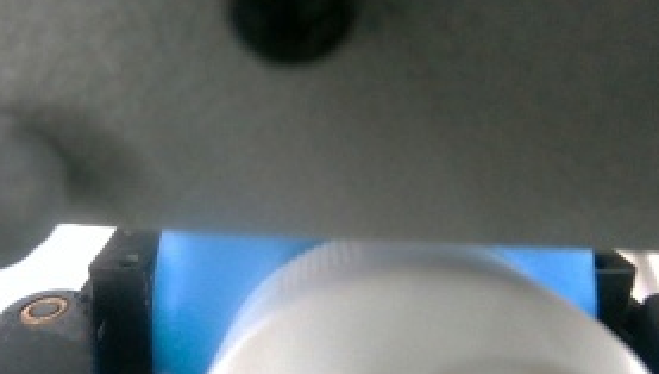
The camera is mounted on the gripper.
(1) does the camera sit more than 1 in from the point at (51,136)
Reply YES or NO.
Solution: YES.
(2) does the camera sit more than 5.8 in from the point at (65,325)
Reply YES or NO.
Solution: NO.
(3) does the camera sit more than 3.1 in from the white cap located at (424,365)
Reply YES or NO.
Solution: NO.
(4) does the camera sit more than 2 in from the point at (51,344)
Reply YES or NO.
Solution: YES.
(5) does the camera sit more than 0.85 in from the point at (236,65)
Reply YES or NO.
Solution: YES.
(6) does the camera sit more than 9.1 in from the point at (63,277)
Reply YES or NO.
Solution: YES.
